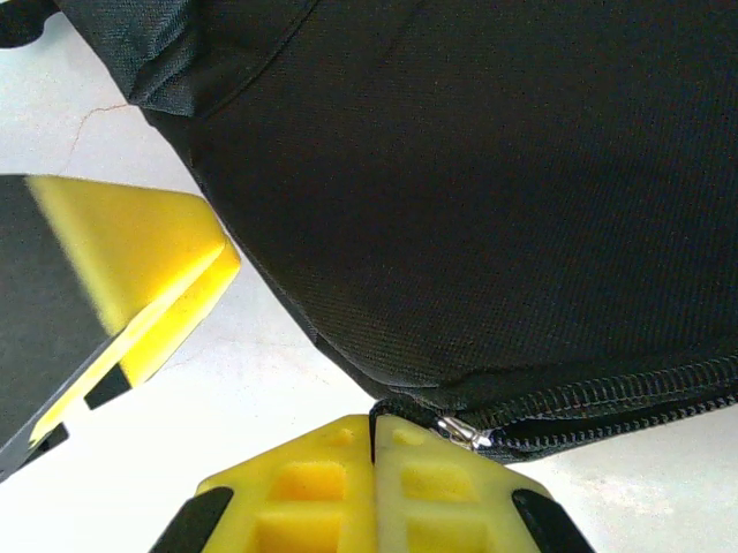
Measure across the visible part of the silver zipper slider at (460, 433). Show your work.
Physical size ≈ 1.3 cm
Edges: (437, 421), (486, 446)
Apparent size = sqrt((486 - 437)^2 + (446 - 421)^2) = 55 px
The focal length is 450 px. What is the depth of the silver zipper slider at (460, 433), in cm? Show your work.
Distance = focal length * physical size / apparent size = 450 * 1.3 / 55 = 10.6 cm
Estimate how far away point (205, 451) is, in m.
0.270
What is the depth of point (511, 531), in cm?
5.4
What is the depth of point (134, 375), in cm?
16.6
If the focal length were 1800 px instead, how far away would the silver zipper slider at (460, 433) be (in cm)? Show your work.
Distance = focal length * physical size / apparent size = 1800 * 1.3 / 55 = 42.5 cm
